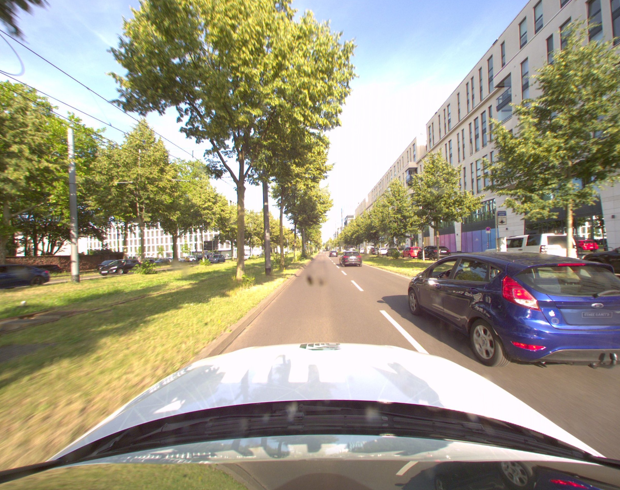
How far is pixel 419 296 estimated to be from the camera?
5.28 m

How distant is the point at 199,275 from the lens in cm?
1638

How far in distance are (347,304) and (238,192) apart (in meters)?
5.64

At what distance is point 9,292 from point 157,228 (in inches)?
1311

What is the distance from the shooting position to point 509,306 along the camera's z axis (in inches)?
109

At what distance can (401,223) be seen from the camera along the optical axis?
1106 inches

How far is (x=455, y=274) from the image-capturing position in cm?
452

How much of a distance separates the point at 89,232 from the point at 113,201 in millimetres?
28323

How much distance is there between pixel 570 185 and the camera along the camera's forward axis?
8.72m

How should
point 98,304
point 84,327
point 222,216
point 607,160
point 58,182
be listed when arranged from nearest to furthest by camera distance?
point 84,327, point 98,304, point 607,160, point 58,182, point 222,216

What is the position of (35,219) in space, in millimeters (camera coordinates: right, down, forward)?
(-35017, -3204, 32739)

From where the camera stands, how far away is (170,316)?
577 centimetres

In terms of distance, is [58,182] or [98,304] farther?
[58,182]

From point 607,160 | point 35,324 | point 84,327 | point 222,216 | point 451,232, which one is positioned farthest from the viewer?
point 451,232

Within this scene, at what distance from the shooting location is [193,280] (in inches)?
532

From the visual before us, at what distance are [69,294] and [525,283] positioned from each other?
1395 cm

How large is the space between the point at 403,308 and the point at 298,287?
16.4 ft

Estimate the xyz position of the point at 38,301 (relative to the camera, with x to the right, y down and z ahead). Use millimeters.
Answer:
(-9068, 1874, 8520)

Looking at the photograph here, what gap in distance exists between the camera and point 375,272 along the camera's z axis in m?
16.1

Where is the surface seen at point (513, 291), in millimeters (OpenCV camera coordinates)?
(2350, 529, 2789)

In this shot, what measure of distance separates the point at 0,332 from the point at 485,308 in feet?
28.0

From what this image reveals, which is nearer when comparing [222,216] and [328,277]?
[328,277]
